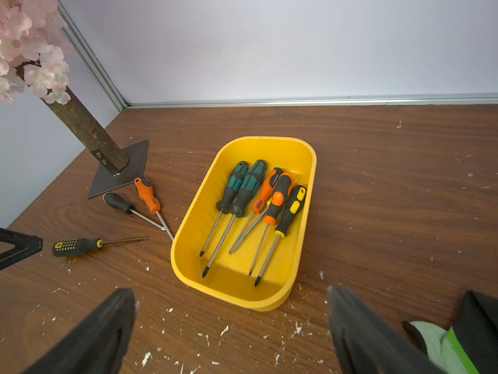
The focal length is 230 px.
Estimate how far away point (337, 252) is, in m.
0.307
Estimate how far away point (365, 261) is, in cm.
29.0
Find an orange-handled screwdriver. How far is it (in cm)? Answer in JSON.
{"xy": [144, 190], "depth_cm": 47.5}
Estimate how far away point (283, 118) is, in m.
0.533
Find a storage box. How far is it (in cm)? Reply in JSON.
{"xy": [286, 153], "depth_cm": 38.4}
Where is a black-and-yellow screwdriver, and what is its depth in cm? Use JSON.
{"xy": [295, 202], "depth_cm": 34.4}
